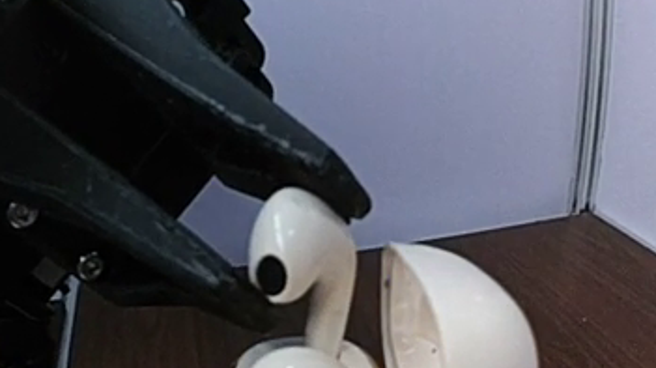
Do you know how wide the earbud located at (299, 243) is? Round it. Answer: 0.02 meters.
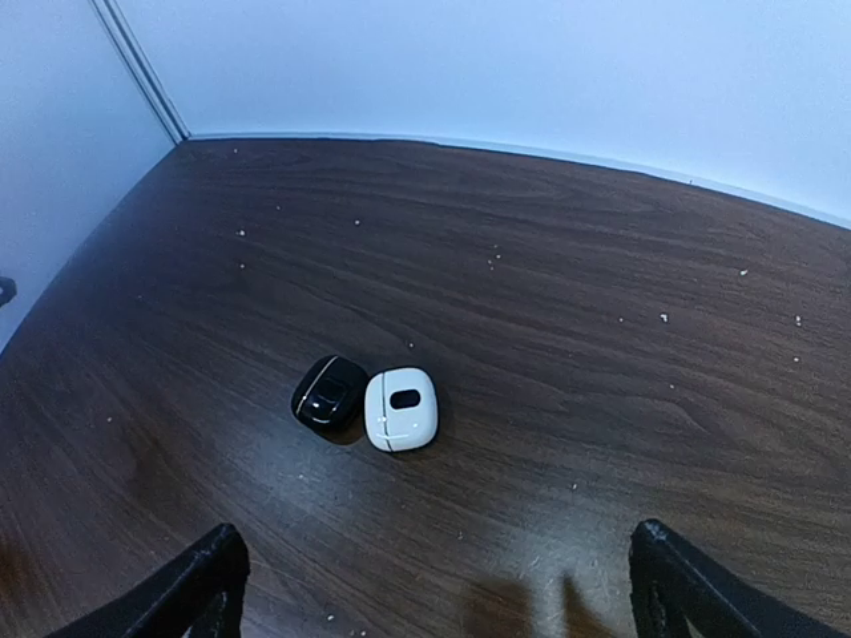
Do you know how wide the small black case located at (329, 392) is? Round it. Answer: 0.04 meters.
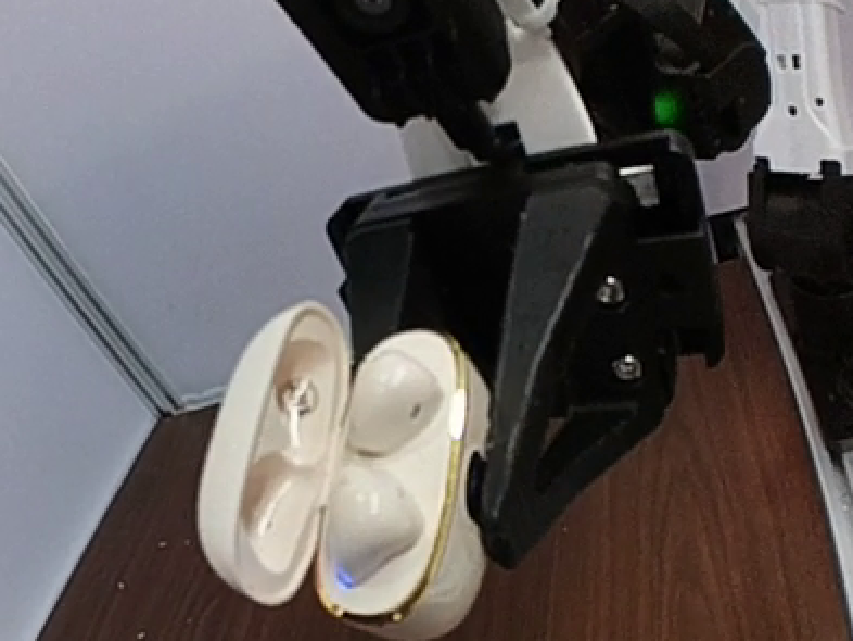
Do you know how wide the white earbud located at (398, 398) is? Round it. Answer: 0.02 meters.
